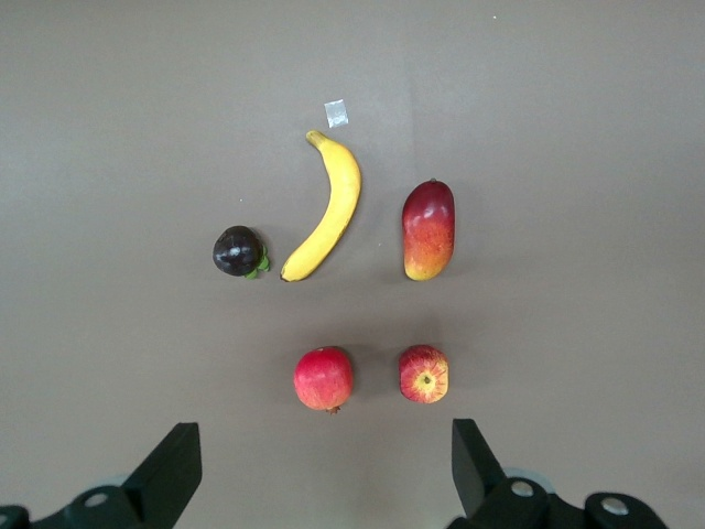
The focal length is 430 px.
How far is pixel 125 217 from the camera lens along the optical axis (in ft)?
1.852

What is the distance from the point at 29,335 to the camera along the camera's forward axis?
60.7cm

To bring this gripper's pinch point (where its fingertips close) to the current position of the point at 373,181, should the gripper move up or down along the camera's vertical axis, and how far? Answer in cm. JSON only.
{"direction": "up", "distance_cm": 17.3}

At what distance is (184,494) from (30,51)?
0.625 metres

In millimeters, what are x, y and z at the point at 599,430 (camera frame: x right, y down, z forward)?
(344, 227, 597)

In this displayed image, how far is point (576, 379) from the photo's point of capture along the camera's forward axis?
0.583 metres

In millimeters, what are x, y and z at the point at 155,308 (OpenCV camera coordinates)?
(-278, 54, 590)

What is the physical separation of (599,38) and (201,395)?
27.21 inches

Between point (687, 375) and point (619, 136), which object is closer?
point (619, 136)

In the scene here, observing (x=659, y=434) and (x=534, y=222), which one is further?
(x=659, y=434)

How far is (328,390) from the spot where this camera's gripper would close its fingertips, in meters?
0.378

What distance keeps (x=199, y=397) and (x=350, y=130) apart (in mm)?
428

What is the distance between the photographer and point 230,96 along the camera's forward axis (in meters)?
0.527

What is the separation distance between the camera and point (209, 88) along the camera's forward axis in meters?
0.526

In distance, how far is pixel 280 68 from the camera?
20.36 inches

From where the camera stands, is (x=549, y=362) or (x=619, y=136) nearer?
(x=619, y=136)

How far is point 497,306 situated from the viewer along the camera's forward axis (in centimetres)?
56.7

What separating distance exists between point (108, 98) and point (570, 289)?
640 millimetres

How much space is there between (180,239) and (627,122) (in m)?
0.582

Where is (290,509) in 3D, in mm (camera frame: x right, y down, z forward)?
(-101, 368, 649)

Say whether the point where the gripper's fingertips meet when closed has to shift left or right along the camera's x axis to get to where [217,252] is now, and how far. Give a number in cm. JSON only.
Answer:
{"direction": "left", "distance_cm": 15.8}

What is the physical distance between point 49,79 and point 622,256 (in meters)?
0.761

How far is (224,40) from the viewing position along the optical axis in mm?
513

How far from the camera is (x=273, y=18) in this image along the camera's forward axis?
0.506 m

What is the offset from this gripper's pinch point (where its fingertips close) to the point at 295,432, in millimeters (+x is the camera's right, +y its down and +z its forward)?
(-77, 176, 456)
